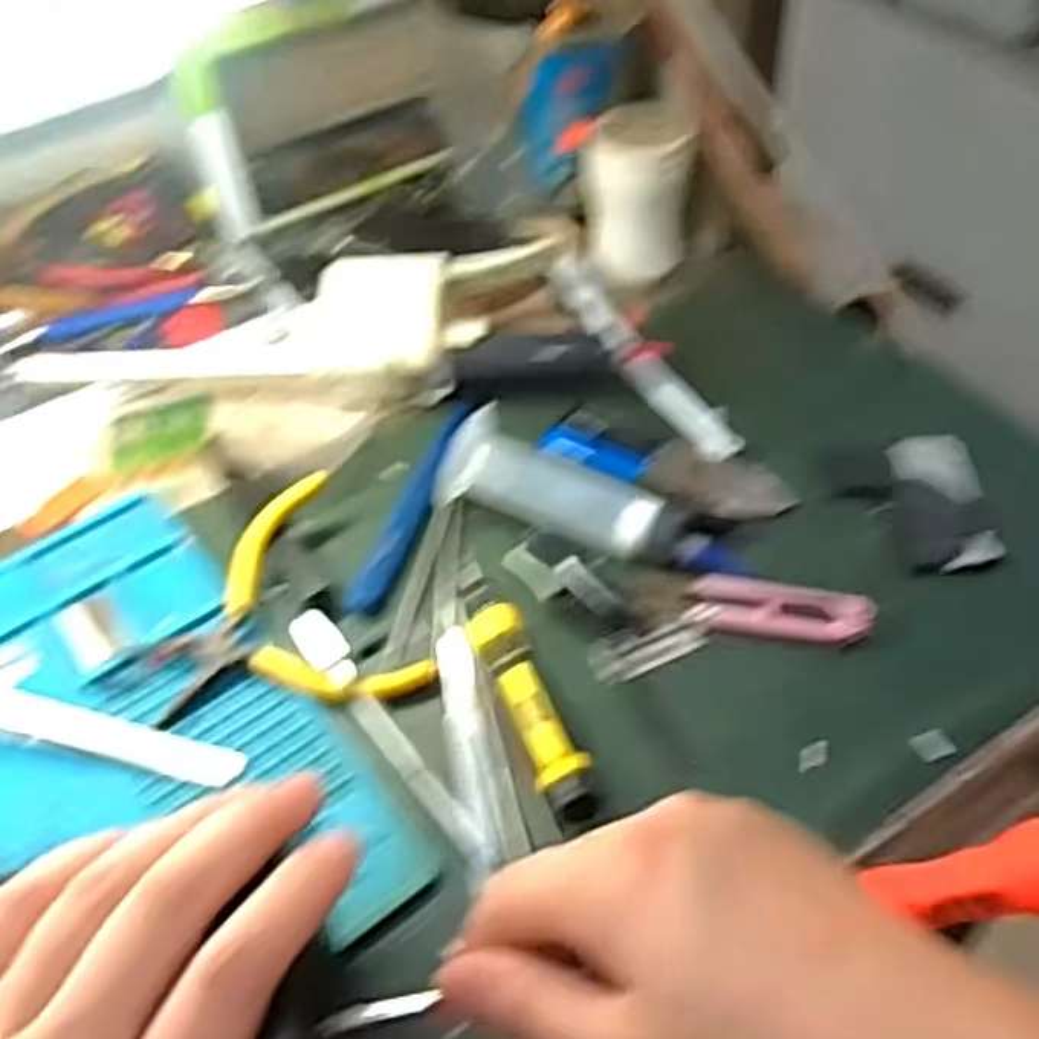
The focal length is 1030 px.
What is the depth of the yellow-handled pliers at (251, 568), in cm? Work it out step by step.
Edge pixels: (328, 473), (163, 727)
Physical size parallel to the image plane ≈ 12.5 cm
Size in pixels = √((328 − 163)² + (727 − 473)²) = 303 px
Distance = focal length × physical size / size in pixels = 1030 × 12.5 / 303 = 42.5 cm
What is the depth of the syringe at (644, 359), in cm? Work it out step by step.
Edge pixels: (554, 261), (727, 459)
Physical size parallel to the image plane ≈ 13.8 cm
Size in pixels = √((727 − 554)² + (459 − 261)²) = 263 px
Distance = focal length × physical size / size in pixels = 1030 × 13.8 / 263 = 54.0 cm
